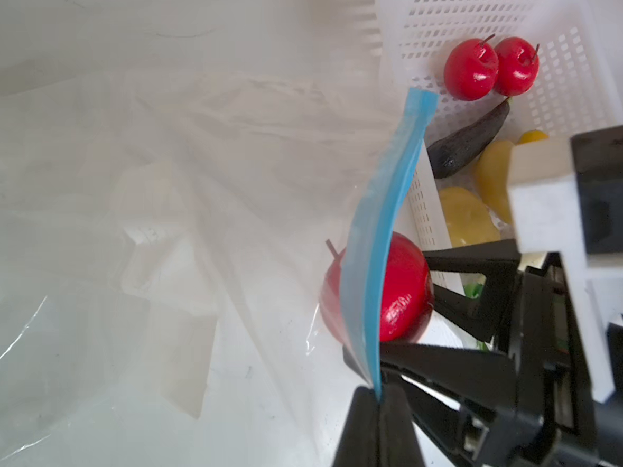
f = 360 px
Let me know whether the spot at pixel column 475, row 304 is farther from the camera than 20 in. No
Which one is deeper in the image, the spot at pixel column 472, row 411 or the spot at pixel column 120, row 332? spot at pixel column 120, row 332
Distance of the spot at pixel column 564, row 253 from the lens in inches? Digits only. 4.0
